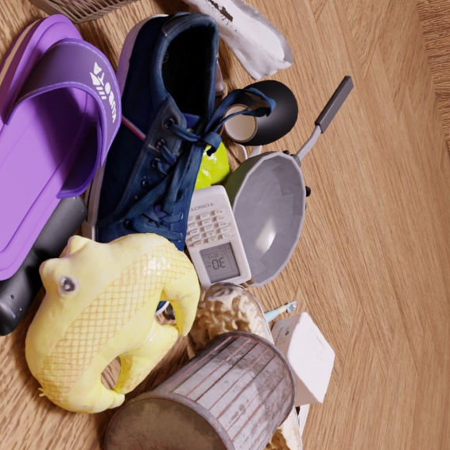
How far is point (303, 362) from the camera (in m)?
1.01
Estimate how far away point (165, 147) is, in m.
0.61
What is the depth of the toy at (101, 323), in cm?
61.3
